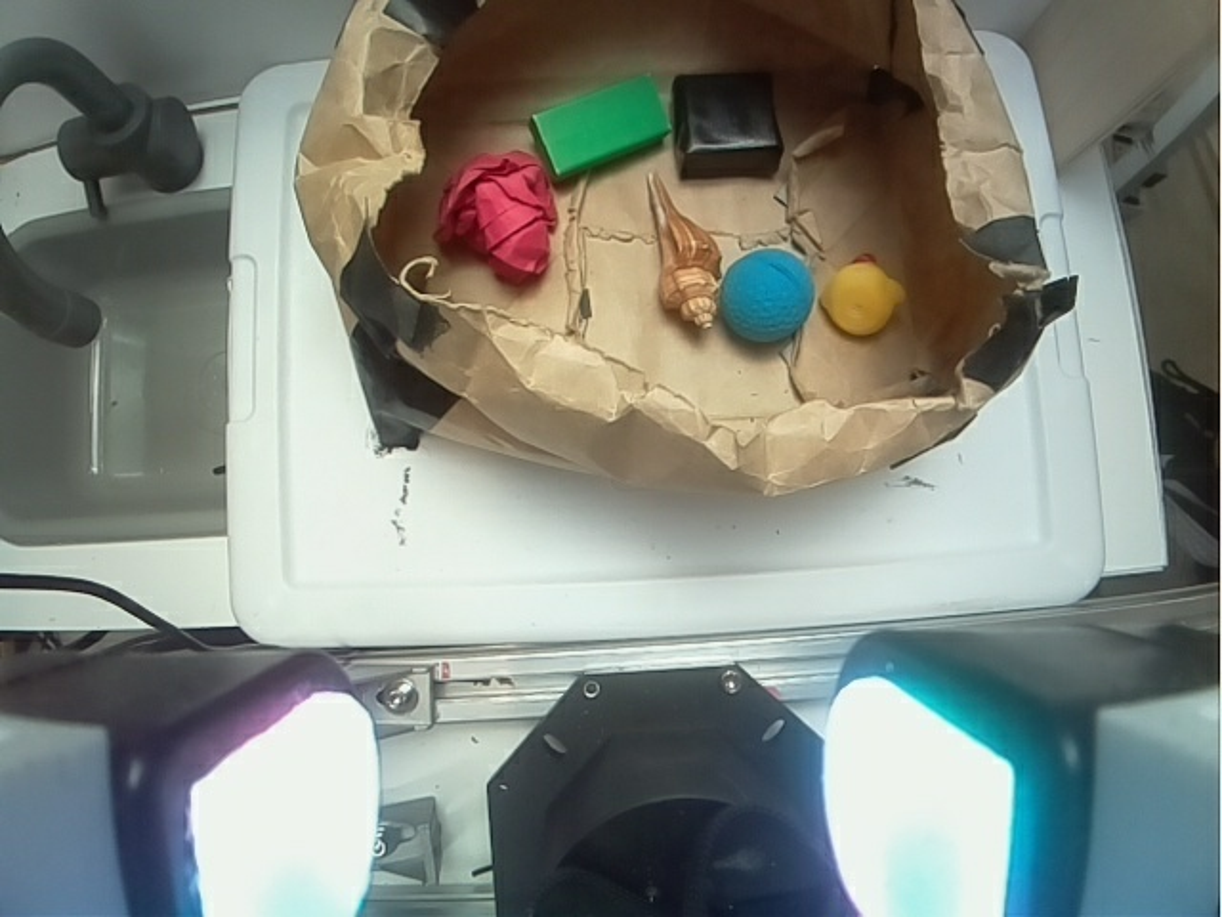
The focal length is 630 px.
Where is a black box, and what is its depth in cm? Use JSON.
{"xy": [728, 121], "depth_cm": 28.3}
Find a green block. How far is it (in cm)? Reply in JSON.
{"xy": [602, 128], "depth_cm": 29.2}
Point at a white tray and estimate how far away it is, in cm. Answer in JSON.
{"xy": [631, 535], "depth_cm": 28.5}
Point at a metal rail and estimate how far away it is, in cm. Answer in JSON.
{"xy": [516, 703], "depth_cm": 28.1}
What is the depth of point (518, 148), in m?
0.30
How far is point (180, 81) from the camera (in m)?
0.31
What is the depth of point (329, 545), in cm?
28.8
